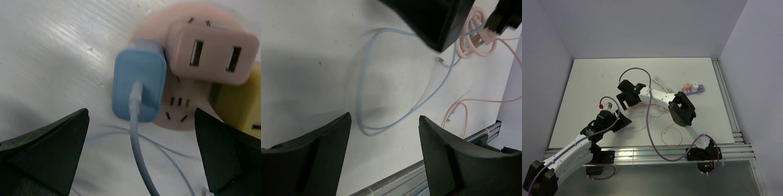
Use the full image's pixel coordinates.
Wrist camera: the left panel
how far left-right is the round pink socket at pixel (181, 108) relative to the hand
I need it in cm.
Right by 3.3 cm
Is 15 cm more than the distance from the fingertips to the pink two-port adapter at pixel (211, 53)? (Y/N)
Y
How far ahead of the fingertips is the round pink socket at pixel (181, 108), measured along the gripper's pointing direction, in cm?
0.5 cm
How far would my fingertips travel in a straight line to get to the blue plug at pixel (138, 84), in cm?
5.5 cm
